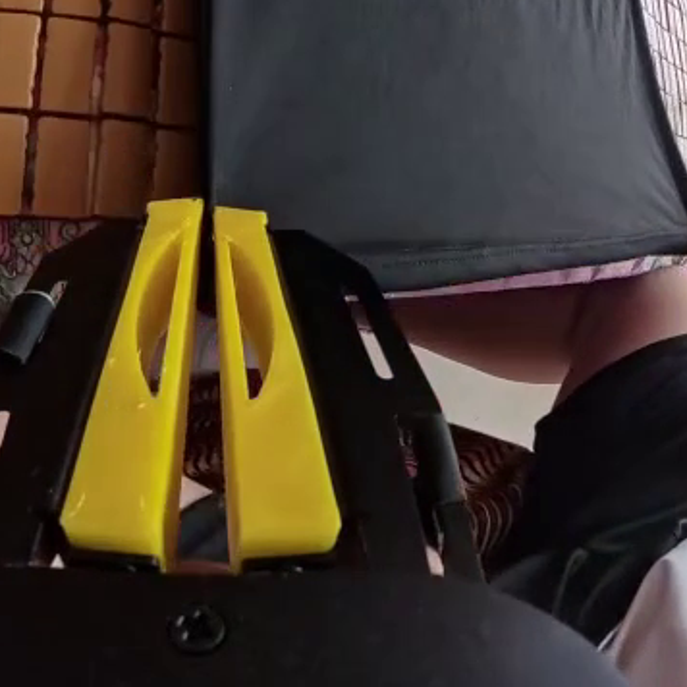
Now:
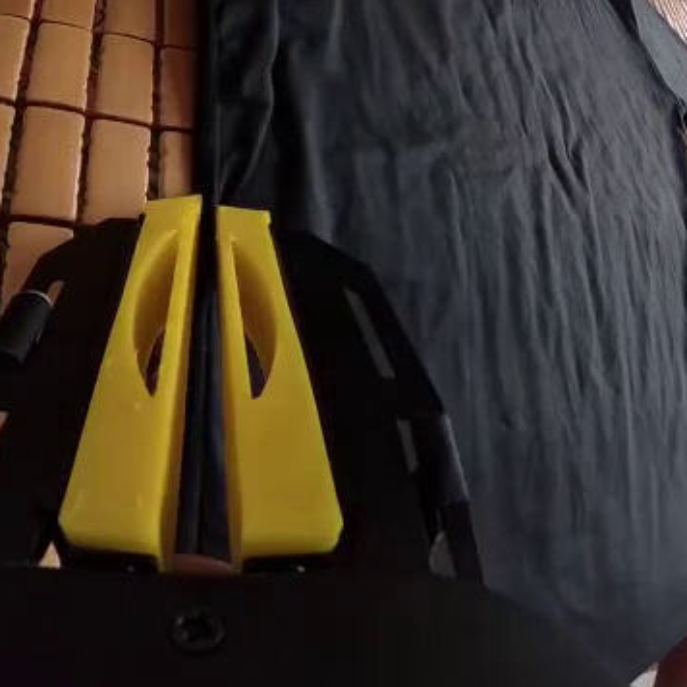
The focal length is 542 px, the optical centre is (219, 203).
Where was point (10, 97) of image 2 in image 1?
out of view
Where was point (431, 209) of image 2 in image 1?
out of view
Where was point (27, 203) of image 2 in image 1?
out of view
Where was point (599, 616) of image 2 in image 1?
[504, 145]
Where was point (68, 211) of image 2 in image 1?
out of view
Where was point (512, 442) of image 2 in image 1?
out of view
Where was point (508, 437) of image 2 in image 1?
out of view
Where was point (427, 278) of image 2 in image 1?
out of view
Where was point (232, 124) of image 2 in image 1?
out of view
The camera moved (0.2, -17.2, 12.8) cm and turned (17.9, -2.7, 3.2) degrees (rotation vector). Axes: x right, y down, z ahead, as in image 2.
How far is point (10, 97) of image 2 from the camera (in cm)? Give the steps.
Same point in image 1: out of view, so can't triangulate
Estimated depth ~ 18.9 cm
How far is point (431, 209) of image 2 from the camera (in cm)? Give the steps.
Same point in image 1: out of view, so can't triangulate
Estimated depth ~ 24.4 cm
